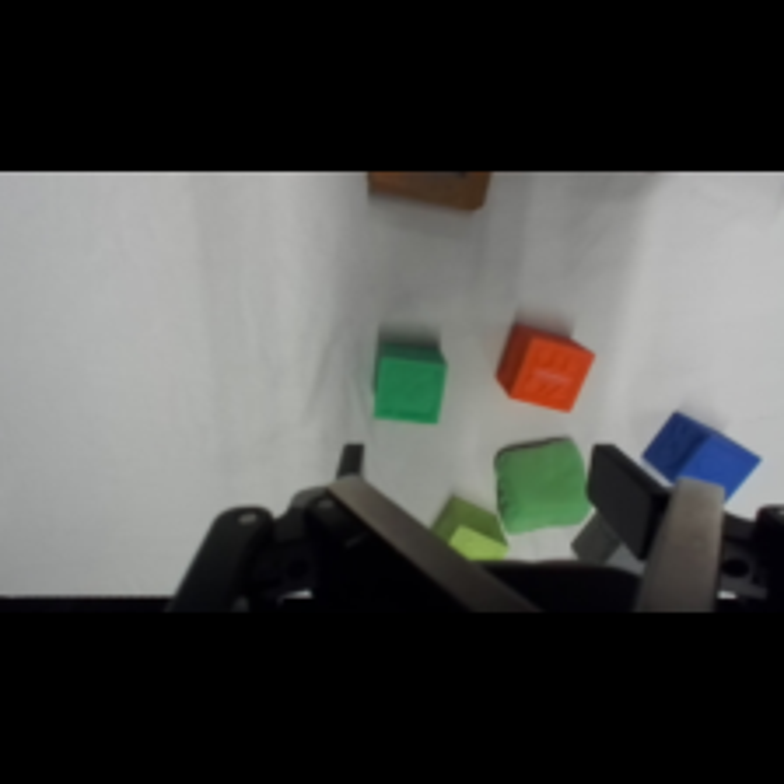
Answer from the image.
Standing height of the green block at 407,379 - 50 millimetres
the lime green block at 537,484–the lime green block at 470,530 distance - 76 millimetres
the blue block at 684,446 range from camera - 386 millimetres
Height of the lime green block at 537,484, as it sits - 50 millimetres
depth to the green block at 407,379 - 350 millimetres
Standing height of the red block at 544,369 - 53 millimetres
